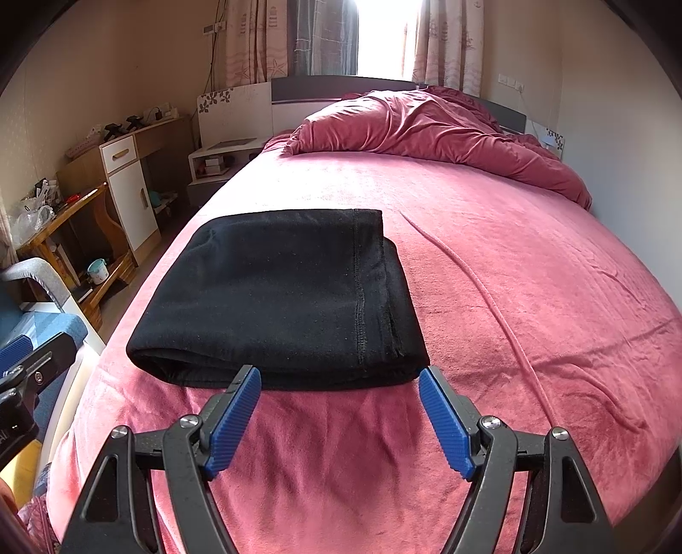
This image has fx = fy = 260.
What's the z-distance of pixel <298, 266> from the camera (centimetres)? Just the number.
28
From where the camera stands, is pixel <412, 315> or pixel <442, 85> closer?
pixel <412, 315>
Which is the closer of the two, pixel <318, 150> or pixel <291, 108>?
pixel <318, 150>
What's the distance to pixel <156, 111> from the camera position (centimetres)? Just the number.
124
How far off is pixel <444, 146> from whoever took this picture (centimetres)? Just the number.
91
